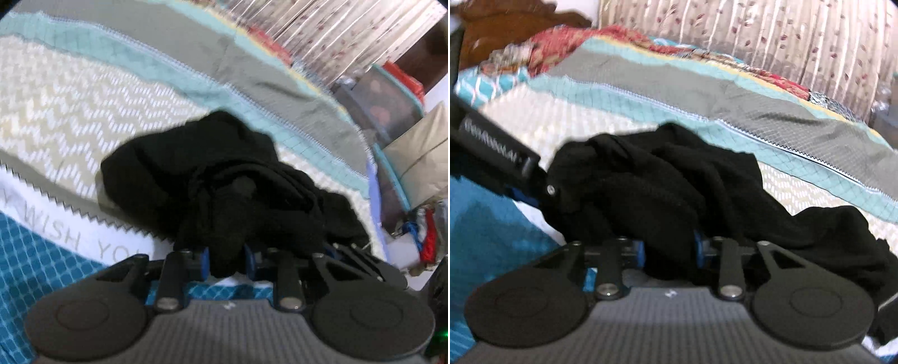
[request] What's the camera's distance to the quilted bedspread located at 70,106?
a: 278mm
b: 133mm
c: 192mm
d: 402mm
[reply] c
[request] Can you tell how far the spot at pixel 206,37 is from the camera?
a: 934mm
b: 434mm
[reply] b
[request] Let me know whether the spot at pixel 137,122 is farther from the camera than 600mm.
a: No
b: Yes
[reply] a
